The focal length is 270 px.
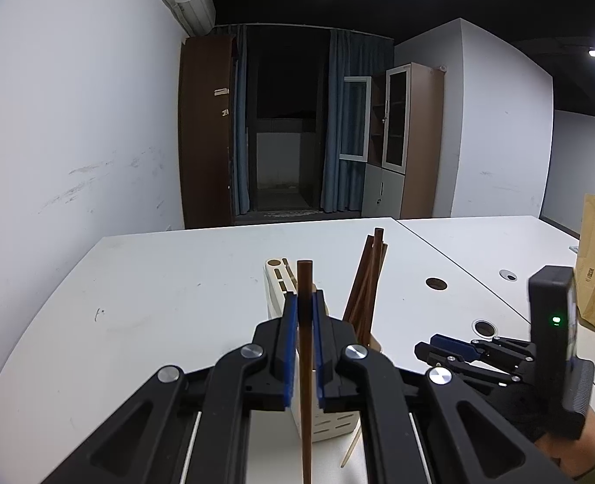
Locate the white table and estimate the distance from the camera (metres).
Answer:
(160, 293), 0.564 metres

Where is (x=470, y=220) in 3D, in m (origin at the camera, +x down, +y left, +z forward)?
(-0.101, -0.820, 1.081)

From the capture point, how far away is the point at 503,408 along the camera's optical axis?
96mm

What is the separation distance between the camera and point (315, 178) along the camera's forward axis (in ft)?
11.311

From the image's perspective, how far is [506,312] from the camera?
1.563 feet

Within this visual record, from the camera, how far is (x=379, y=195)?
2.784m

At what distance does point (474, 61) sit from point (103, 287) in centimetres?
294.4

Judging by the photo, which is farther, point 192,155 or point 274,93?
point 274,93

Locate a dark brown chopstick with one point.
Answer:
(306, 380)

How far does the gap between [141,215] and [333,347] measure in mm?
1582

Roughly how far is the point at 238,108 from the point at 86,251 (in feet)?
8.512

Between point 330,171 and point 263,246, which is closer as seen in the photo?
point 263,246

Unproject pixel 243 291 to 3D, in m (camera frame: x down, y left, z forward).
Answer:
(0.111, 0.124, 0.593)

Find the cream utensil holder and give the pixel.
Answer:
(329, 425)

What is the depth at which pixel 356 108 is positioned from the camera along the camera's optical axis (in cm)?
292.8

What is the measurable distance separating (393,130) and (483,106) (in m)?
0.973

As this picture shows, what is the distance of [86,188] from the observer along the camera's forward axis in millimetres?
783

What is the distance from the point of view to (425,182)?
2326 millimetres

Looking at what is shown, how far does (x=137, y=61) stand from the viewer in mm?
1031
